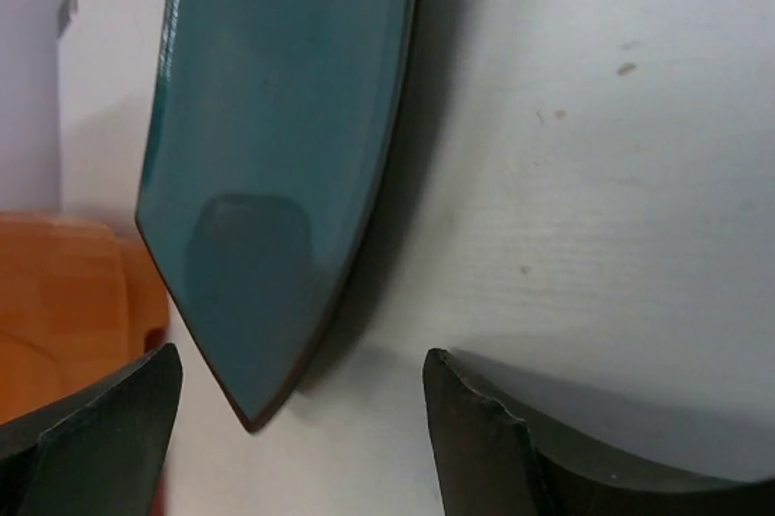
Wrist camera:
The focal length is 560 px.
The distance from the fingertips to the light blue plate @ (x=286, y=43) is eleven centimetres.
